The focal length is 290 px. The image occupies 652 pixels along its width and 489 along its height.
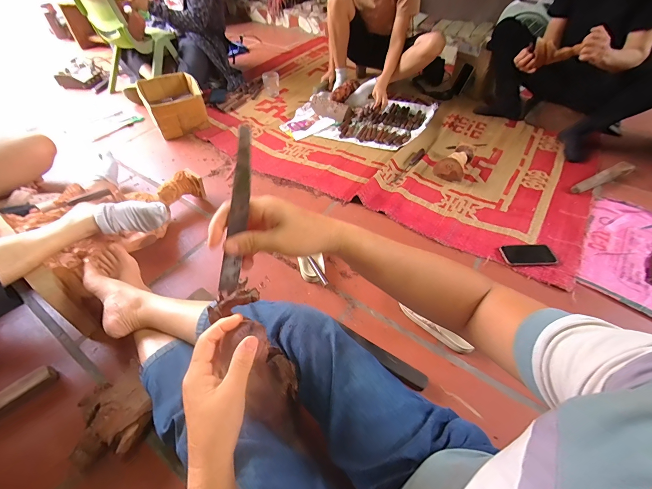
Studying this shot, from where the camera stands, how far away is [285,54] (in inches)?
79.21

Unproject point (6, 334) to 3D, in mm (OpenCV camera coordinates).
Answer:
(-836, 236, 750)

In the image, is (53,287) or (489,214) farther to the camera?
(489,214)

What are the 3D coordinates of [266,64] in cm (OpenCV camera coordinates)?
(-40.6, -123.7, 197.2)

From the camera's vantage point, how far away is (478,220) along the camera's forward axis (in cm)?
98.2

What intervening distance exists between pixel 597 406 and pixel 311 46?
2.468 meters

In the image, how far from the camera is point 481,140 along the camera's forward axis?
4.276 feet

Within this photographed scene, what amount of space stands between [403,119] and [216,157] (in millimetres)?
902

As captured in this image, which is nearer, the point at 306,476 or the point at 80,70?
the point at 306,476

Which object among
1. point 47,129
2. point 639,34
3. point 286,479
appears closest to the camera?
point 286,479

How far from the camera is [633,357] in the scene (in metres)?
0.198

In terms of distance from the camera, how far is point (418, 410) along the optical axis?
443 mm

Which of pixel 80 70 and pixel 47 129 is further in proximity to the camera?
pixel 80 70

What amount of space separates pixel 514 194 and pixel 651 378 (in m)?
1.037

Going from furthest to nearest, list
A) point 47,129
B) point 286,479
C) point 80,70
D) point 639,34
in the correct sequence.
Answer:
point 80,70 → point 47,129 → point 639,34 → point 286,479

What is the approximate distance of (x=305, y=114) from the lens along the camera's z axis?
141.0 centimetres

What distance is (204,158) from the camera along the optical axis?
122.3 cm

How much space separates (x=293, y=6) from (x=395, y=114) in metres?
1.589

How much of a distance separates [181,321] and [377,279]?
44.4 cm

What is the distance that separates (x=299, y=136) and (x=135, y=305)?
1.002 metres

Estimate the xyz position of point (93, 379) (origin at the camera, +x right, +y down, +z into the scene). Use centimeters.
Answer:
(-54.8, 31.8, 67.7)

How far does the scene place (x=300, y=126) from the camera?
1.370 m

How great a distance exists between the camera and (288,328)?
0.482 metres
